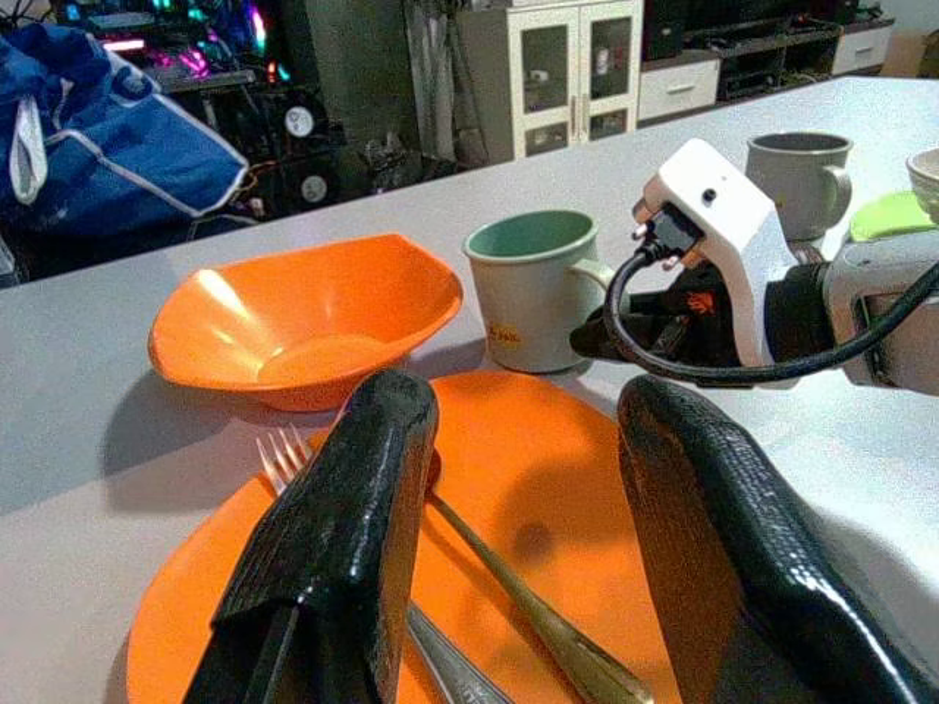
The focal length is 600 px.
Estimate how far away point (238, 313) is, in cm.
40.4
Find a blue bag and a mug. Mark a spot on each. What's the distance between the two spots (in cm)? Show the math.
Blue bag: pixel (103, 157), depth ≈ 67.4 cm
Mug: pixel (539, 277), depth ≈ 32.6 cm
Gap in the image plane ≈ 49.0 cm
Depth gap = 67.4 - 32.6 = 34.8 cm
Straight-line distance = sqrt(gap in the image plane^2 + depth gap^2) = sqrt(49.0^2 + 34.8^2) = 60.1 cm
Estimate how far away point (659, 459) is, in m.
0.08
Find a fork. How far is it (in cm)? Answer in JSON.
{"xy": [461, 682], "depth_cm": 20.2}
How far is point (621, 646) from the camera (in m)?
0.21
